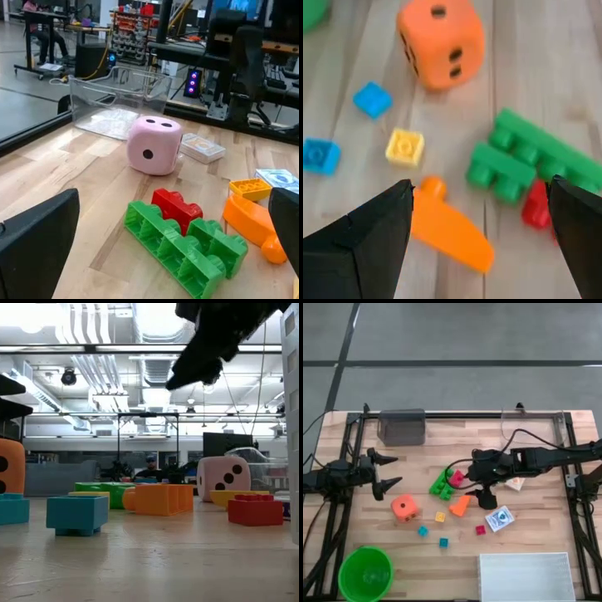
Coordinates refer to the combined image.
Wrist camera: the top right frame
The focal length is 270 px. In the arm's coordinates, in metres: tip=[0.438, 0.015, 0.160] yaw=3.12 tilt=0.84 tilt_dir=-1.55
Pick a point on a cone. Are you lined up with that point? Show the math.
Cone: pixel (448, 228)
Going straight down, the gripper lands at: (479, 242)
Offset right in the image ≈ -0.027 m
Offset up in the image ≈ 0.011 m
Image right, in the arm's axes = (cos(yaw), sin(yaw)) = (cos(3.12), sin(3.12)) = (-1.000, 0.022)
Image up, in the arm's axes = (-sin(yaw), cos(yaw)) = (-0.022, -1.000)
Move = offset right * image right + offset up * image up = -0.027 * (-1.000, 0.022) + 0.011 * (-0.022, -1.000) = (0.027, -0.012) m
New position = tip + move = (0.438, 0.015) + (0.027, -0.012) = (0.465, 0.003) m
Distance to move = sqrt(0.027^2 + (-0.012)^2) = 0.030 m
Lined up (within 0.02 m)? 0.030 >= 0.02, so no
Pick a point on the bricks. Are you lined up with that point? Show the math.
Bricks: pixel (536, 158)
Going straight down, the gripper lands at: (479, 242)
Offset right in the image ≈ 0.059 m
Offset up in the image ≈ 0.081 m
Image right, in the arm's axes = (cos(yaw), sin(yaw)) = (cos(3.12), sin(3.12)) = (-1.000, 0.022)
Image up, in the arm's axes = (-sin(yaw), cos(yaw)) = (-0.022, -1.000)
Move = offset right * image right + offset up * image up = 0.059 * (-1.000, 0.022) + 0.081 * (-0.022, -1.000) = (-0.061, -0.080) m
New position = tip + move = (0.438, 0.015) + (-0.061, -0.080) = (0.377, -0.065) m
Distance to move = sqrt((-0.061)^2 + (-0.080)^2) = 0.101 m
Lined up (within 0.02 m)? 0.101 >= 0.02, so no
